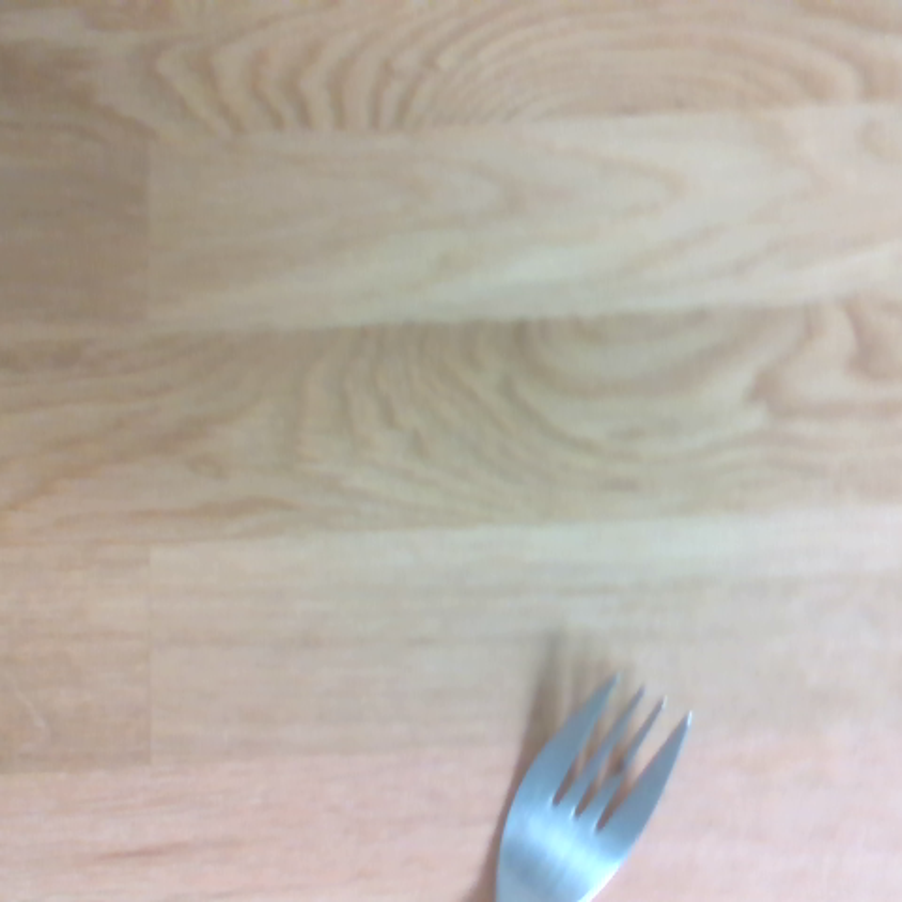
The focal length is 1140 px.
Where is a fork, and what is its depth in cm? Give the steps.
Pixel: (560, 846)
Edges: (526, 773), (640, 830)
Size in pixels = sqrt((640 - 526)^2 + (830 - 773)^2) = 127 px
Actual size ≈ 2.8 cm
Depth = focal length * actual size / size in pixels = 1140 * 2.8 / 127 = 25.1 cm
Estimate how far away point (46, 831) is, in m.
0.259
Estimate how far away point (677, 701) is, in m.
0.261
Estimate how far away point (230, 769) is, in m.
0.260
